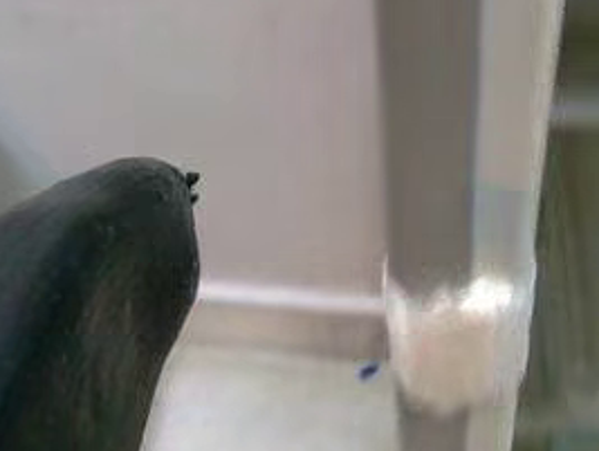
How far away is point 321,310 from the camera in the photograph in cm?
95.0

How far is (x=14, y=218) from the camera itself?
0.08 metres

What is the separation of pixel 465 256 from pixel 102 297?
12.8 cm

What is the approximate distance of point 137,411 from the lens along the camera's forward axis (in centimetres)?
9.1

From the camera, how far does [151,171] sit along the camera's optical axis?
96mm

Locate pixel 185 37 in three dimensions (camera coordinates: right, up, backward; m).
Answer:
(-0.091, 0.151, -0.744)

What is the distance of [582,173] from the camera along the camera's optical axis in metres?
0.48

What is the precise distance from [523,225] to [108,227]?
0.12 m

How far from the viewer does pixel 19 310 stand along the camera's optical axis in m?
0.07

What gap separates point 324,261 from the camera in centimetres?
90.8

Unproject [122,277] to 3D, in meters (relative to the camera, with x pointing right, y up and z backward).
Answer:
(-0.015, -0.004, -0.082)

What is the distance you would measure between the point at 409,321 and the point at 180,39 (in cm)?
57.7

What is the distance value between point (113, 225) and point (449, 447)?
0.19 metres

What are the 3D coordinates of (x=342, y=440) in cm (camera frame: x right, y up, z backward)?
(4.4, -21.4, -92.9)

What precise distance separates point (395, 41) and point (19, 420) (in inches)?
4.11

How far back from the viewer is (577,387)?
0.41 m

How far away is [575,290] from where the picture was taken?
1.424 ft
